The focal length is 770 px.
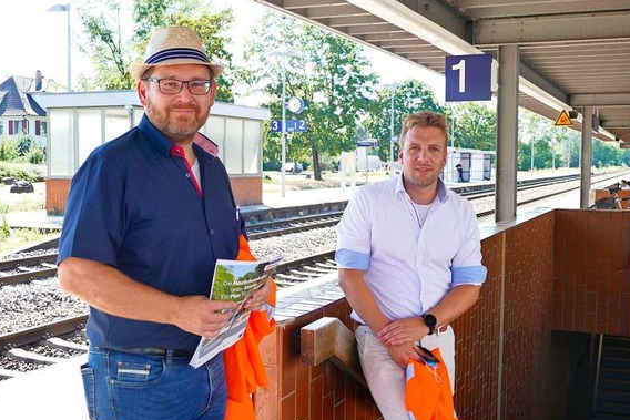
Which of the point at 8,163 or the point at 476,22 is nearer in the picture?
the point at 476,22

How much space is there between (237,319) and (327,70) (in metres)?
47.5

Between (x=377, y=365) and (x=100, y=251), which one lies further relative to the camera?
(x=377, y=365)

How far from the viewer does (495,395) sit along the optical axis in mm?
6709

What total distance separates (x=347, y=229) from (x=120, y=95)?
18034 mm

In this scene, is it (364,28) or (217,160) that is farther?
(364,28)

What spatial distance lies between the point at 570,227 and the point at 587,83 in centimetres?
621

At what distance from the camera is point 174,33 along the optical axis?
2.38 meters

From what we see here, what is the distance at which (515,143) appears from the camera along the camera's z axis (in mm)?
9384

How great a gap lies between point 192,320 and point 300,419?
3.60 ft

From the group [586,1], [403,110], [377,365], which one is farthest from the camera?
[403,110]

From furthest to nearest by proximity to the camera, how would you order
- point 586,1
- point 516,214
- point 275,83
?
1. point 275,83
2. point 516,214
3. point 586,1

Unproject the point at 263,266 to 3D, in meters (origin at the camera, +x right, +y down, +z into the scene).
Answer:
(-0.15, 0.17, 2.25)

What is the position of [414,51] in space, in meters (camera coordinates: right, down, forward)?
(1.37, -2.19, 10.66)

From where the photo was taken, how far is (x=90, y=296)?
2070 mm

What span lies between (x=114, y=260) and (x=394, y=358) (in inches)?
58.7

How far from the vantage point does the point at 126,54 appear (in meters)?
34.3

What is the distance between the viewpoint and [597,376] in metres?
13.2

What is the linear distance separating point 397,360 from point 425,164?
0.85 metres

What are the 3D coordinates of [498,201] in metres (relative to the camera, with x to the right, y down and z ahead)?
(2.24, -0.11, 9.43)

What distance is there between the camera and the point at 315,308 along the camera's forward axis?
321 cm

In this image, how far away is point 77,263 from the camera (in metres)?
2.07

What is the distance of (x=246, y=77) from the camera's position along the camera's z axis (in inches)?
1535
